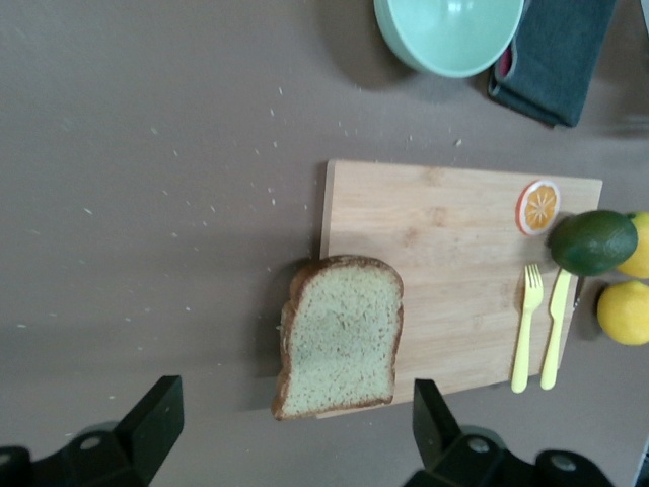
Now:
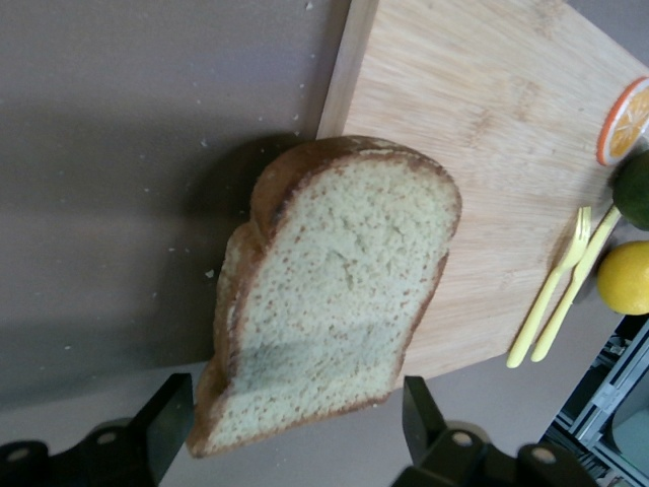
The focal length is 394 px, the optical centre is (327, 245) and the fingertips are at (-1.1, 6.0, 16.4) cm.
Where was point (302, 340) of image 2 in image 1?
[322, 356]
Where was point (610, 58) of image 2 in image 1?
[497, 180]
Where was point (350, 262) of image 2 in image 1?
[339, 314]
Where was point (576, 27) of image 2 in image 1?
[458, 175]
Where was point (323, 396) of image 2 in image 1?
[344, 392]
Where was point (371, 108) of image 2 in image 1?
[340, 242]
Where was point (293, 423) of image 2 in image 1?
[328, 408]
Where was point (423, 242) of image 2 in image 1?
[382, 301]
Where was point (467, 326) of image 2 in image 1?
[455, 356]
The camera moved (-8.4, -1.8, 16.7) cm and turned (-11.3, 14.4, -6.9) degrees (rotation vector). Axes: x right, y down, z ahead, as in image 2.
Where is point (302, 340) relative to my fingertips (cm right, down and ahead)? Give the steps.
Same point in image 1: (322, 356)
Lens distortion: small
Without the rotation = (322, 356) rotated by (11.3, -14.4, 6.9) degrees = (213, 271)
Disparity in x = 213 - 302 = -89 px
Pixels from centre = 213 - 327 = -114 px
Depth = (focal length * move right - pixels from centre * move ahead) / disparity = (394 * (-8.4) - (-114) * 16.7) / (-89) = (-3309.6 - (-1903.8)) / (-89) = -1405.8 / (-89) = 15.8 cm
Right of the camera = (x - centre x) * depth / focal length = (302 - 327) * 15.8 / 394 = -1.0 cm
Down from the camera = (y - centre y) * depth / focal length = (340 - 245) * 15.8 / 394 = 3.8 cm
Offset = (right, down, depth) - fingertips = (-1.0, 3.8, 15.8) - (-1.1, 6.0, 16.4) = (0.1, -2.2, -0.6) cm
Would the fingertips close on that exact spot? no
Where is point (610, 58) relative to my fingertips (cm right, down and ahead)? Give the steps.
Same point in image 1: (497, 180)
Lens distortion: small
Without the rotation = (497, 180) rotated by (11.3, -14.4, 6.9) degrees = (405, 119)
Disparity in x = 405 - 610 = -205 px
Pixels from centre = 405 - 327 = 78 px
Depth = (focal length * move right - pixels from centre * move ahead) / disparity = (394 * (-8.4) - 78 * 16.7) / (-205) = (-3309.6 - 1302.6) / (-205) = -4612.2 / (-205) = 22.5 cm
Right of the camera ≈ 16.4 cm
Down from the camera ≈ -10.8 cm
Offset = (right, down, depth) - fingertips = (16.4, -10.8, 22.5) - (-1.1, 6.0, 16.4) = (17.5, -16.8, 6.1) cm
Would the fingertips close on that exact spot? no
